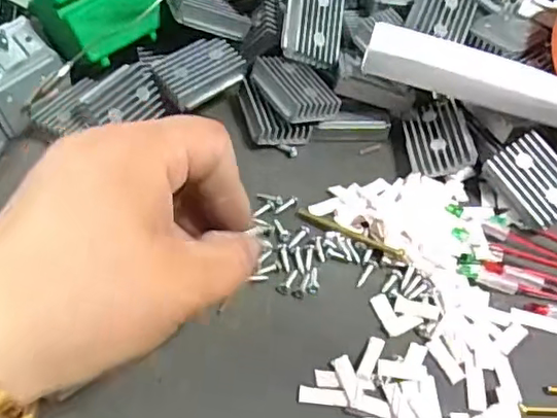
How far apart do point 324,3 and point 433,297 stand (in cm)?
17.5

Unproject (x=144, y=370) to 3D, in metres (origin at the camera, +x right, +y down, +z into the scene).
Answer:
(-0.056, 0.067, 0.254)

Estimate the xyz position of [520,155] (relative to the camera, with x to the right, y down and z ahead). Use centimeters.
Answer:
(12.3, -2.7, 32.0)

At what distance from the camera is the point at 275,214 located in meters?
0.316

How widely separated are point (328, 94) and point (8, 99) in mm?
172

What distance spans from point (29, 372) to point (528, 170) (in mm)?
256

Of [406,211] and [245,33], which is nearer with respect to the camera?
[406,211]

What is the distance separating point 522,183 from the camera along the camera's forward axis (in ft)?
1.037

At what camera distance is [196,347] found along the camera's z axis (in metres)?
0.265

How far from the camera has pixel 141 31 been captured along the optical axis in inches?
13.93

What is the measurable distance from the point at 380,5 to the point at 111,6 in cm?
15.4

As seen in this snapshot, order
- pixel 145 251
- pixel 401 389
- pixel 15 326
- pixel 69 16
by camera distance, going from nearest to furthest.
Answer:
pixel 15 326 → pixel 145 251 → pixel 401 389 → pixel 69 16

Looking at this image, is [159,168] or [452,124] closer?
[159,168]

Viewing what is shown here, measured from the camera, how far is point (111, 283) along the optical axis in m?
0.180

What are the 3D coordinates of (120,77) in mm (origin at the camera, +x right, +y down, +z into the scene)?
(-86, -72, 337)

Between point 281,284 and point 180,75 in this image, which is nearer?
point 281,284

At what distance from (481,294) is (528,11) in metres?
0.180

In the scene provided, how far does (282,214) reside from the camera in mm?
316

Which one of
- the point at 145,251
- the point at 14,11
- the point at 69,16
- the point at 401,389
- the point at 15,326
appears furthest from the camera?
the point at 14,11

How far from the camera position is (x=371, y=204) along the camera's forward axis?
316 mm

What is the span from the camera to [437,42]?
310mm

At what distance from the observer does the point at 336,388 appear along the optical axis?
0.841ft

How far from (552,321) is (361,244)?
0.093 m
